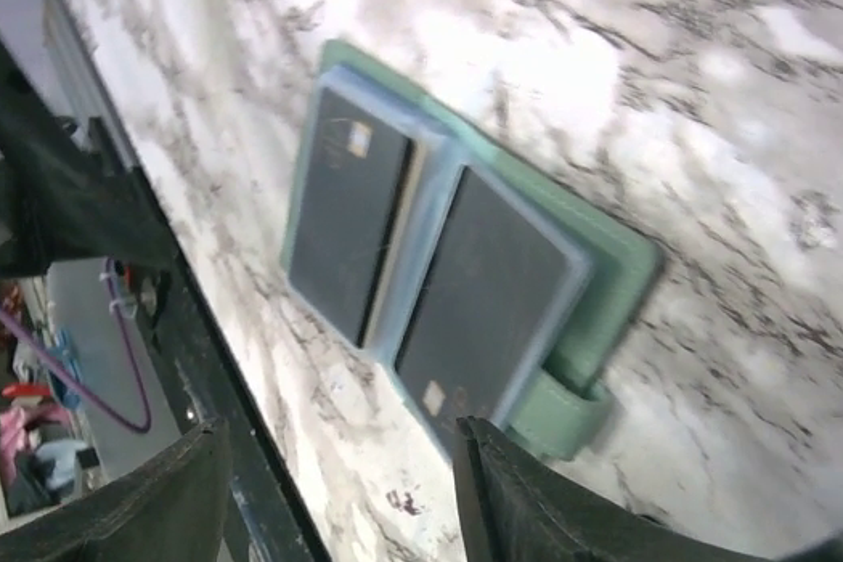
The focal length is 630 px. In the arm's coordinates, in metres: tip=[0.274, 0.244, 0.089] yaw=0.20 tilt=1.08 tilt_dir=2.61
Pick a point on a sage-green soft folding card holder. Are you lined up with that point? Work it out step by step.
Sage-green soft folding card holder: pixel (562, 407)
Spot straight below the gripper: (514, 385)
Offset right in the image ≈ 0.015 m
Offset up in the image ≈ -0.004 m
Image right, in the arm's axes = (cos(yaw), sin(yaw)) = (cos(0.20), sin(0.20)) = (0.980, 0.199)
Image up, in the arm's axes = (-sin(yaw), cos(yaw)) = (-0.199, 0.980)
Move = offset right * image right + offset up * image up = 0.015 * (0.980, 0.199) + (-0.004) * (-0.199, 0.980) = (0.015, -0.001) m
New position = tip + move = (0.274, 0.244) + (0.015, -0.001) = (0.289, 0.243) m
Distance to move = sqrt(0.015^2 + (-0.001)^2) = 0.015 m
Lined up (within 0.02 m)? 0.015 < 0.02, so yes
